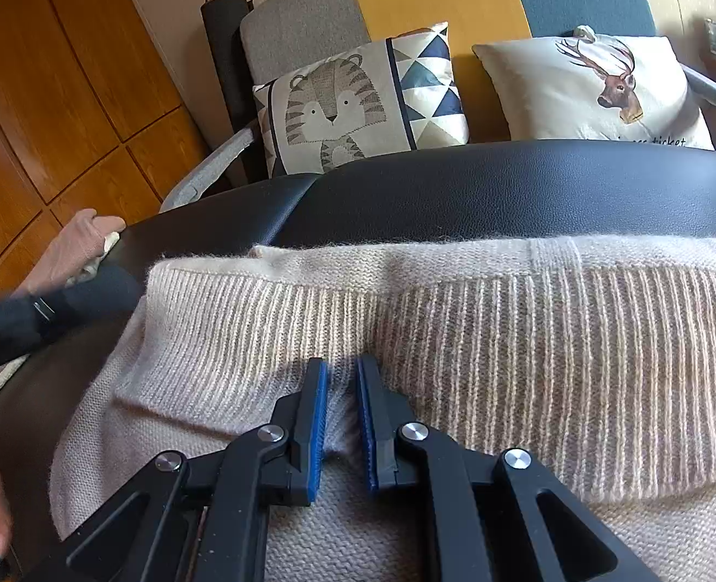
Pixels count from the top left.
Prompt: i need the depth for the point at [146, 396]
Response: 123 mm.

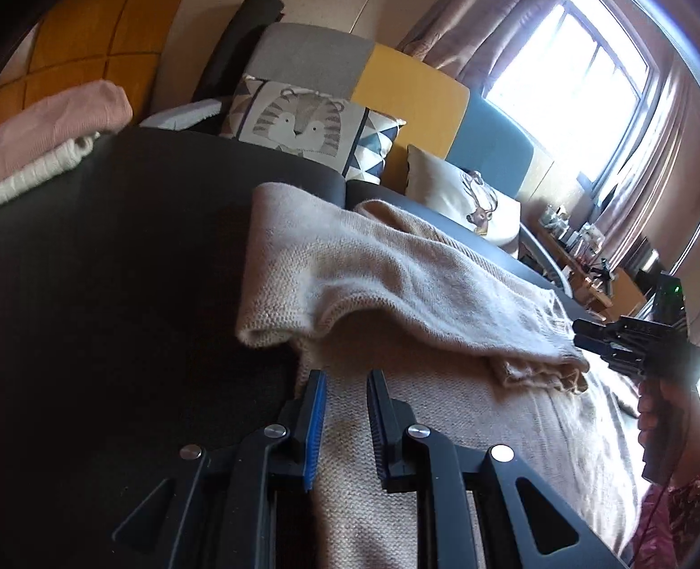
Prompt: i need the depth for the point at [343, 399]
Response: 124 mm.

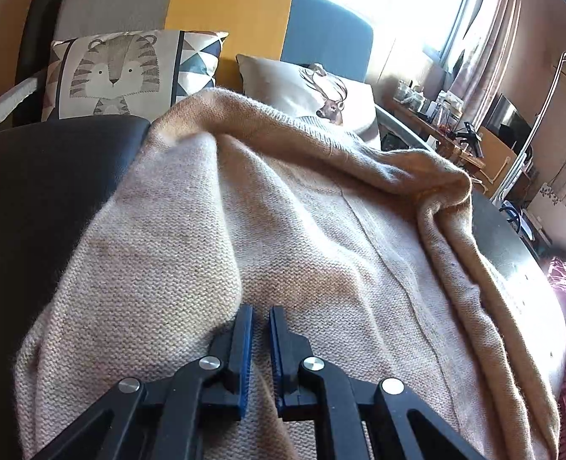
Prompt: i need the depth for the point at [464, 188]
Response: 233 mm.

